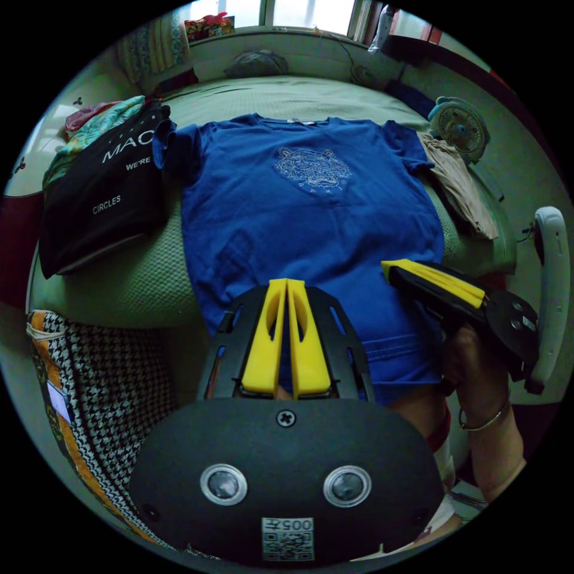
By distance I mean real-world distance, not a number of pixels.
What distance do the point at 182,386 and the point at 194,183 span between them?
920 mm

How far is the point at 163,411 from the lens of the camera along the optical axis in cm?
53.5

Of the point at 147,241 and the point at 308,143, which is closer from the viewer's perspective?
the point at 147,241

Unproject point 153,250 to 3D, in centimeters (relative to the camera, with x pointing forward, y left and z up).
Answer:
(24.8, 25.0, 7.7)

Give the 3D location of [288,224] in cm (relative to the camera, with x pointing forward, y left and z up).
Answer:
(25.5, -0.1, 10.7)

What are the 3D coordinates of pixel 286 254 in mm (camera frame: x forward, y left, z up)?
(246, 3, 55)

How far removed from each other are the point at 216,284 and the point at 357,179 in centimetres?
35.0

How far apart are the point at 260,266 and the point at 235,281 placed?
44 mm

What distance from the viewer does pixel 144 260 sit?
0.243 metres

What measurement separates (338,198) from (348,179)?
7.4 centimetres

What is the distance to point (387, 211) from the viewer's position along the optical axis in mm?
270

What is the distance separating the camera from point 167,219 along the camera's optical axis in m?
0.259

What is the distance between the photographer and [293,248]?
24.8cm

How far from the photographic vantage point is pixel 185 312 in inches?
10.95

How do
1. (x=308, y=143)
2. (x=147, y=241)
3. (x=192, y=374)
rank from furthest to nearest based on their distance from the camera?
(x=192, y=374) > (x=308, y=143) > (x=147, y=241)

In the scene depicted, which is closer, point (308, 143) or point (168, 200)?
point (168, 200)

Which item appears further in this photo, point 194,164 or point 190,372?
point 190,372

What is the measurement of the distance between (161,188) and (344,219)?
1.181 ft

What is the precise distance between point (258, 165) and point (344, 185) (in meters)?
0.177

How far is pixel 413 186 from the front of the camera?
0.305 m

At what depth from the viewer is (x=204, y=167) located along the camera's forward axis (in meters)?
0.269

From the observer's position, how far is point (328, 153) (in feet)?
1.010

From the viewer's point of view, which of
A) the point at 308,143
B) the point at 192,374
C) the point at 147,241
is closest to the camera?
the point at 147,241
